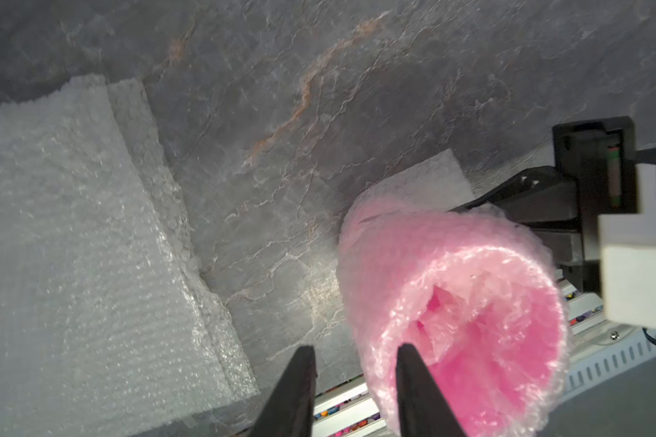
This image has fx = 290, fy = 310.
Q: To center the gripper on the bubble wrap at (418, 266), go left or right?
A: right
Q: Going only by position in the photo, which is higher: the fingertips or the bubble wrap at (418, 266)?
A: the bubble wrap at (418, 266)
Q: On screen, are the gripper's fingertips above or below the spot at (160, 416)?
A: above
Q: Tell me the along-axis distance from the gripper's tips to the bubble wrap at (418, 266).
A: 0.031 metres
